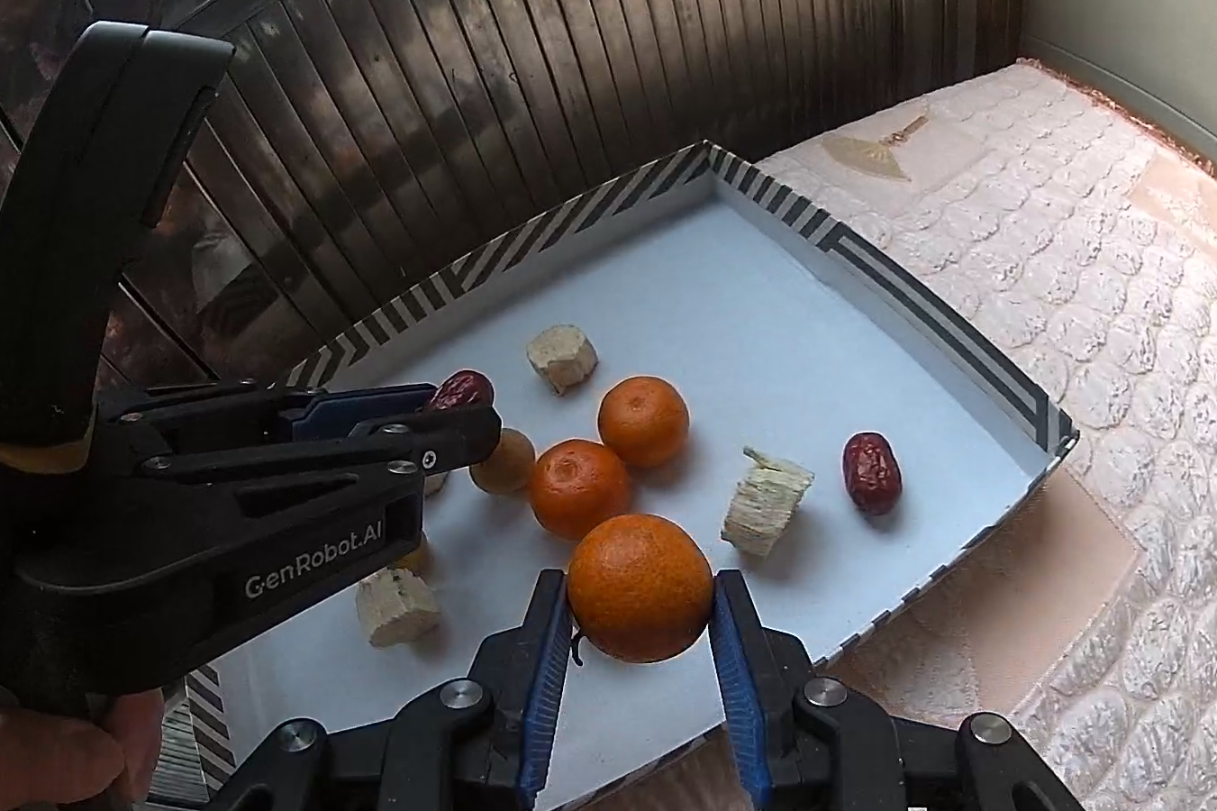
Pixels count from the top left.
> With the camera turned upside down around its lens axis, which side of the mandarin @ (x=637, y=581) would the dark red date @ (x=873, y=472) be on, left or right?
A) right B) left
B
> If the dark red date is towed to the left on screen, is it being pulled toward the mandarin @ (x=637, y=581)?
A) yes B) no
A
> Using a camera frame where z increases straight out from the lens, is the z value of the mandarin @ (x=637, y=581) larger than that of the dark red date?
A) yes B) no
B
